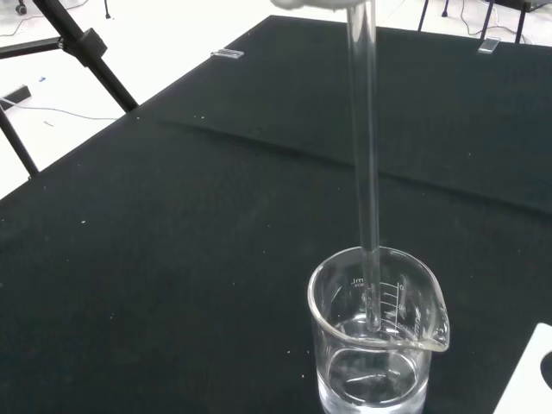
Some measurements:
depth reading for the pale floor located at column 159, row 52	2537mm
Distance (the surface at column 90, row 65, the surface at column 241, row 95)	182mm
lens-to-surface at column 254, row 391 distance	339mm
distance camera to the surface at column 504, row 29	2370mm
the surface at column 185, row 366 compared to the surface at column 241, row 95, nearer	The surface at column 185, row 366
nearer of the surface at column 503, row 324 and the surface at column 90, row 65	The surface at column 503, row 324
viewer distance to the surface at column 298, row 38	767mm
